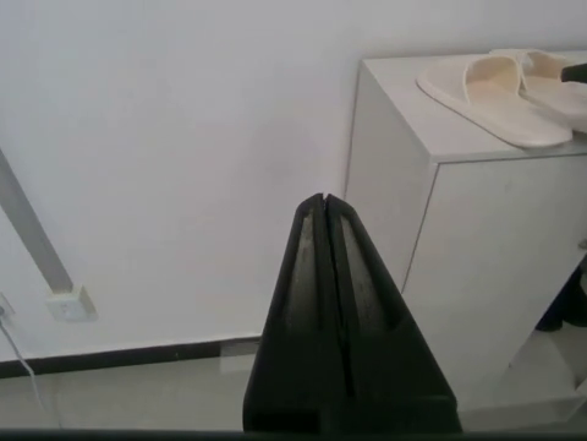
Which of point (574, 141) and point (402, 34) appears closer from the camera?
point (574, 141)

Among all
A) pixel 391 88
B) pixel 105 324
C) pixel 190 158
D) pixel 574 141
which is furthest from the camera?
pixel 105 324

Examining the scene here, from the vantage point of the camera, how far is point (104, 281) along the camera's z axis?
670mm

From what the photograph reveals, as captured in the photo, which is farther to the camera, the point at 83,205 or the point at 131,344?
the point at 131,344

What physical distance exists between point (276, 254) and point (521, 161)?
43.1cm

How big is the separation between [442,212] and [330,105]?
0.828 ft

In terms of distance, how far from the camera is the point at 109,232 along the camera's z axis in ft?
1.994

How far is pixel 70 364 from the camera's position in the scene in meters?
0.787

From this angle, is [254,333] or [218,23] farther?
[254,333]

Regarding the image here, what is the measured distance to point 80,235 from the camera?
605mm

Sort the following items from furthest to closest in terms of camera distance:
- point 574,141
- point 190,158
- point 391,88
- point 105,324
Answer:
point 105,324 > point 190,158 > point 391,88 > point 574,141

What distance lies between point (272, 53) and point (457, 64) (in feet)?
0.696

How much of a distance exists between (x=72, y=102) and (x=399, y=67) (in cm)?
38.8

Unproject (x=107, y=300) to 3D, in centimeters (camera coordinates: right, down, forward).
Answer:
(-32.9, 14.1, 70.0)

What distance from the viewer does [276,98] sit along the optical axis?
0.518 m

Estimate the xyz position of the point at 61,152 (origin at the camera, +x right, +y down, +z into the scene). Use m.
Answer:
(-0.302, -0.089, 0.519)

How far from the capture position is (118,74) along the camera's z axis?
471mm

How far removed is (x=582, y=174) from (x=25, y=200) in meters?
0.659

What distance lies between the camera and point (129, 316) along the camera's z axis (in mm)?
734

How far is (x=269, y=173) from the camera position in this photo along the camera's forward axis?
0.583 metres

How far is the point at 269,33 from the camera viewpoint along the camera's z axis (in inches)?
18.49

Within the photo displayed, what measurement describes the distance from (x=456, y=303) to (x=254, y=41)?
14.94 inches

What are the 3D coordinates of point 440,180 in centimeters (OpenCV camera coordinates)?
(11.7, -3.2, 31.9)
